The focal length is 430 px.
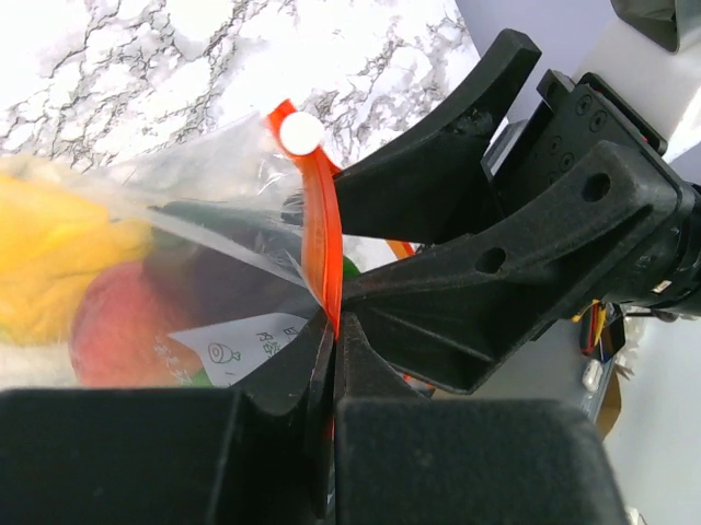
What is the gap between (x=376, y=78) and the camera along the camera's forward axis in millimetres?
505

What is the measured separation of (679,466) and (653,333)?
2.450 feet

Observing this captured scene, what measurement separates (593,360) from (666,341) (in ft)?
6.526

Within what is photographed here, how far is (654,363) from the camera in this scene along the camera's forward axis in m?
2.352

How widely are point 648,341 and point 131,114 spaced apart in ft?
9.424

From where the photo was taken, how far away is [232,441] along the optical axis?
1.49 inches

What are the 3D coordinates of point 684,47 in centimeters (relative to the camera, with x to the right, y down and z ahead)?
(9.9, -6.6, 12.7)

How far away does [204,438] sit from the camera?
0.106ft

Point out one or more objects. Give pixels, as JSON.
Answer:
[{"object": "red-orange zipper", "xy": [320, 235]}]

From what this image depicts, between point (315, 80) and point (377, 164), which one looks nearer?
point (377, 164)

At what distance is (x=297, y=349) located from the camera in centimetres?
10.2

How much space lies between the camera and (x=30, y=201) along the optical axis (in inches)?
10.12

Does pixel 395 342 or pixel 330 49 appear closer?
pixel 395 342

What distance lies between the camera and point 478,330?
0.157 metres

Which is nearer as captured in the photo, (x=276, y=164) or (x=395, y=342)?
(x=395, y=342)

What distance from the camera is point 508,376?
0.666 m

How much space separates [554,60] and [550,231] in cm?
64.1

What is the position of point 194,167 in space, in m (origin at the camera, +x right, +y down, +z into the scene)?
(-0.132, -0.083, 0.355)
